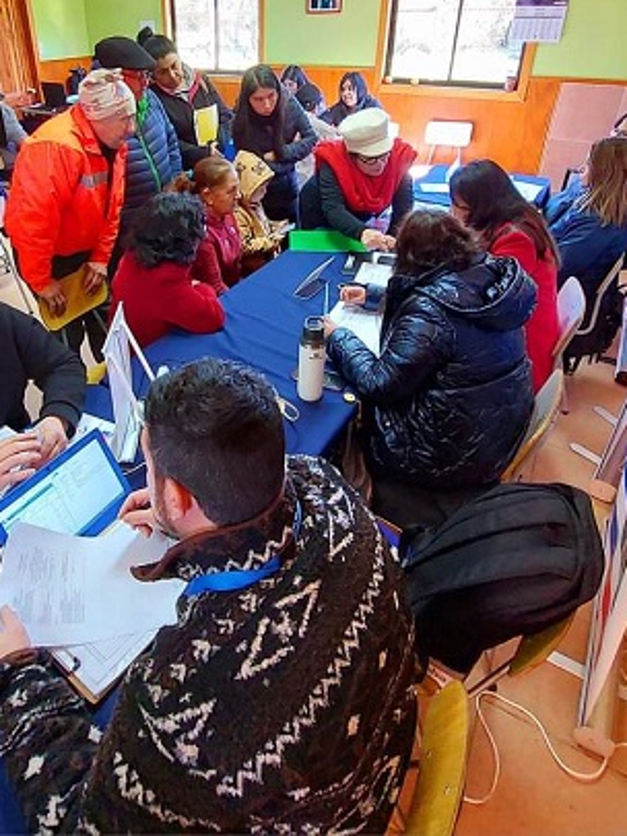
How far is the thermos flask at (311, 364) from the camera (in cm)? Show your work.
Opposite edges: (315, 316), (308, 402)
Real size ~ 24.0 cm
Size in pixels = sqrt((315 - 308)**2 + (402 - 316)**2) = 86 px
Focal length ~ 590 px
Distance = focal length * real size / size in pixels = 590 * 24.0 / 86 = 164.7 cm
